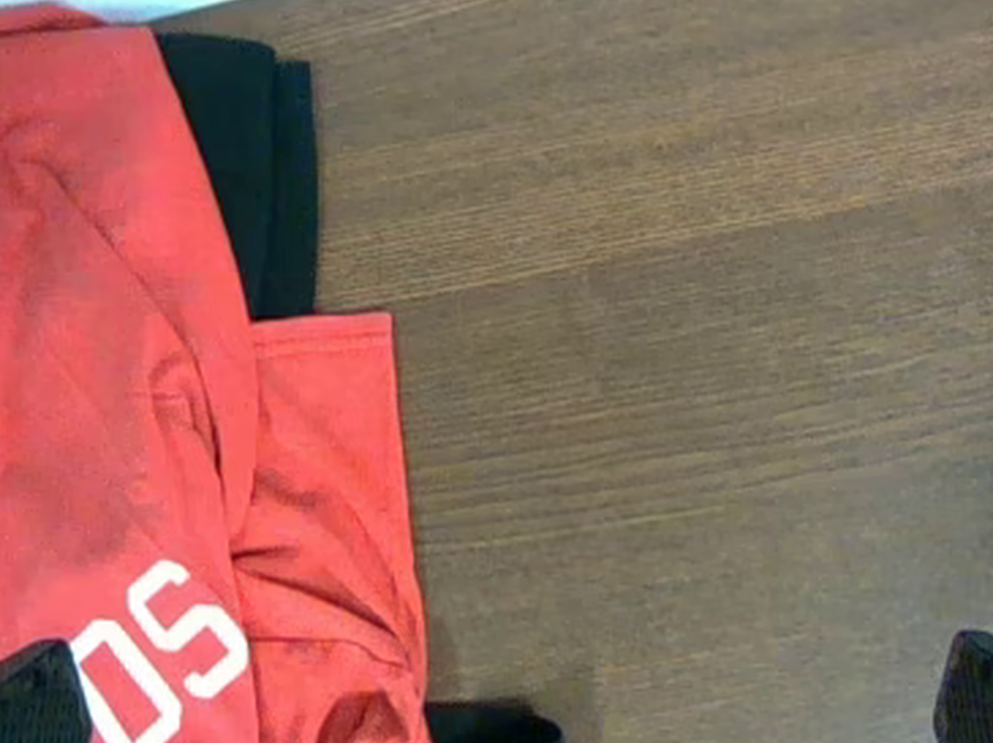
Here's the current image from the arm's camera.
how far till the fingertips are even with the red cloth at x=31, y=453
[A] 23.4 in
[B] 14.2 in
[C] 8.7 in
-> [C] 8.7 in
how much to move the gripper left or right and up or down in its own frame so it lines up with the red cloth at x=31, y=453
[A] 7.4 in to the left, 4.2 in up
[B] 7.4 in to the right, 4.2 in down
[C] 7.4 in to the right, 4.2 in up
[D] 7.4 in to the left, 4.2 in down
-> [D] 7.4 in to the left, 4.2 in down
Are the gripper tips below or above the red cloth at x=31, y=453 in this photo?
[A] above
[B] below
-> [B] below
